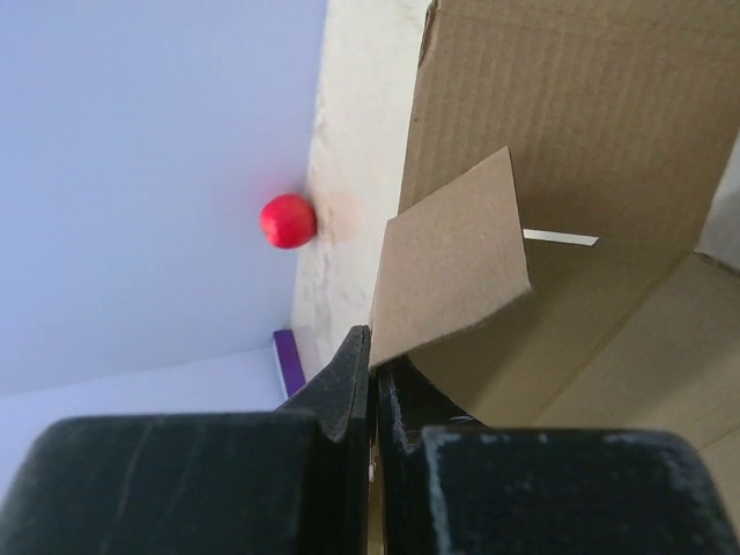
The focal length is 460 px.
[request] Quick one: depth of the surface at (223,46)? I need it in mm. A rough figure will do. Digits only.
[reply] 481
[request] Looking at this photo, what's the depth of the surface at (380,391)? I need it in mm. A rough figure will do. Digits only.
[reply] 93
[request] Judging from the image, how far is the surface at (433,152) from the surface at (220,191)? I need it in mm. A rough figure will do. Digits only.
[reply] 559
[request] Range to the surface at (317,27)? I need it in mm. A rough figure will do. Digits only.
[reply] 501
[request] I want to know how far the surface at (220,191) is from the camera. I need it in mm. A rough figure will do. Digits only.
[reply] 621
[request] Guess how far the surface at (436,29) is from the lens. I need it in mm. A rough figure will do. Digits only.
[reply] 110
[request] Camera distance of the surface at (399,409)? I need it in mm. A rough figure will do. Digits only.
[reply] 81
